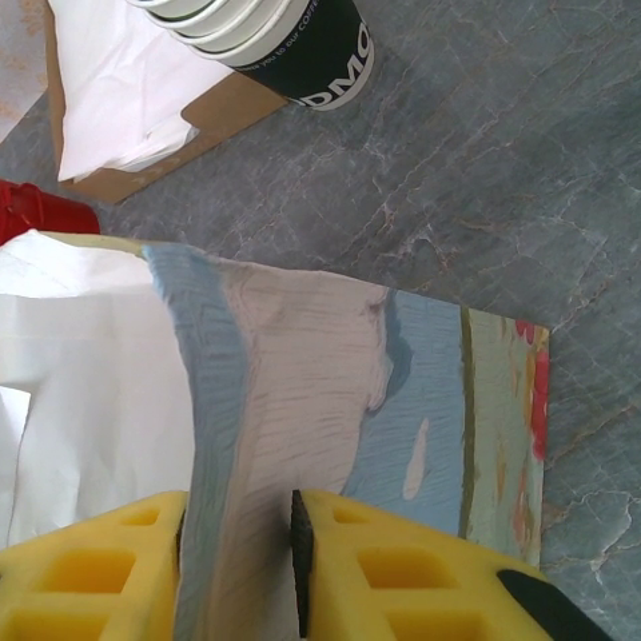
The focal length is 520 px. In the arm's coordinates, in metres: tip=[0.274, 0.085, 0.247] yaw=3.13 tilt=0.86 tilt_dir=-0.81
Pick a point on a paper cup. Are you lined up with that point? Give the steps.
Paper cup: at (310, 54)
Where the gripper would land if it went straight down: (245, 512)
Gap right in the picture ≈ -0.081 m (as if seen from straight overhead; perspective puts the point's pixel right of the landing spot)
Gap up in the picture ≈ 0.207 m
Picture right, in the arm's axes = (cos(yaw), sin(yaw)) = (cos(3.13), sin(3.13)) = (-1.000, 0.012)
Picture up, in the arm's axes = (-sin(yaw), cos(yaw)) = (-0.012, -1.000)
Move = gap right × picture right + gap up × picture up = -0.081 × (-1.000, 0.012) + 0.207 × (-0.012, -1.000) = (0.079, -0.208) m
New position = tip + move = (0.274, 0.085) + (0.079, -0.208) = (0.353, -0.123) m
Distance to move = √(0.079² + (-0.208)²) = 0.222 m
Lined up (within 0.02 m)? 0.222 ≥ 0.02, so no
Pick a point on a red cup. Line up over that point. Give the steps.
Red cup: at (14, 207)
Where the gripper would land if it went straight down: (245, 512)
Gap right in the picture ≈ -0.354 m
Gap up in the picture ≈ 0.168 m
Picture right, in the arm's axes = (cos(yaw), sin(yaw)) = (cos(3.13), sin(3.13)) = (-1.000, 0.012)
Picture up, in the arm's axes = (-sin(yaw), cos(yaw)) = (-0.012, -1.000)
Move = gap right × picture right + gap up × picture up = -0.354 × (-1.000, 0.012) + 0.168 × (-0.012, -1.000) = (0.352, -0.172) m
New position = tip + move = (0.274, 0.085) + (0.352, -0.172) = (0.626, -0.087) m
Distance to move = √(0.352² + (-0.172)²) = 0.392 m
Lined up before the move (within 0.02 m)? 0.392 ≥ 0.02, so no
